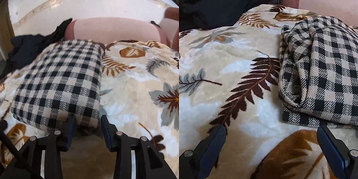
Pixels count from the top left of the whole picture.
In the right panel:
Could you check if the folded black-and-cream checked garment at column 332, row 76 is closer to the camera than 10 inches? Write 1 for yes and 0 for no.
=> 1
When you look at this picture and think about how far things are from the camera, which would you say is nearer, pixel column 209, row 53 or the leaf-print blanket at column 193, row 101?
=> leaf-print blanket at column 193, row 101
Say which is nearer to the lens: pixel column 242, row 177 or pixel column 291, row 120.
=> pixel column 242, row 177
